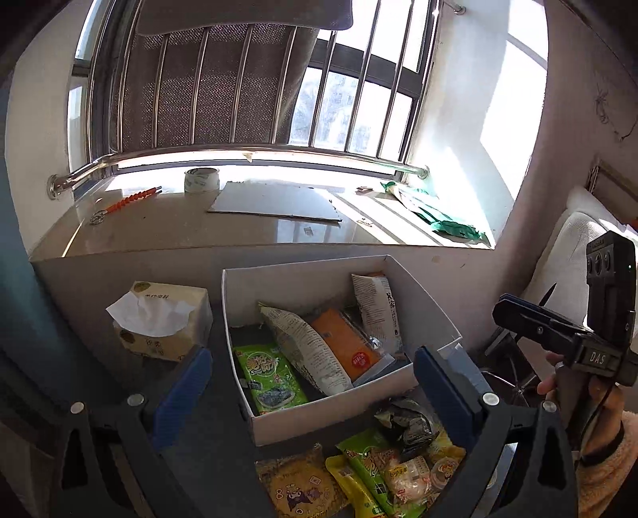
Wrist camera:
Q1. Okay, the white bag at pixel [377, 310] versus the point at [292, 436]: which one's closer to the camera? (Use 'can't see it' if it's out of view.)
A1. the point at [292, 436]

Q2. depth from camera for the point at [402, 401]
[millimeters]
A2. about 284 mm

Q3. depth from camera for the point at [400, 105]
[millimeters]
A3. about 739 mm

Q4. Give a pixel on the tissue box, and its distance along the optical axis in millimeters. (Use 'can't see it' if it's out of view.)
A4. [161, 320], 271 mm

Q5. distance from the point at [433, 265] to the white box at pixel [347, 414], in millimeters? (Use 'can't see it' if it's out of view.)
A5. about 430 mm

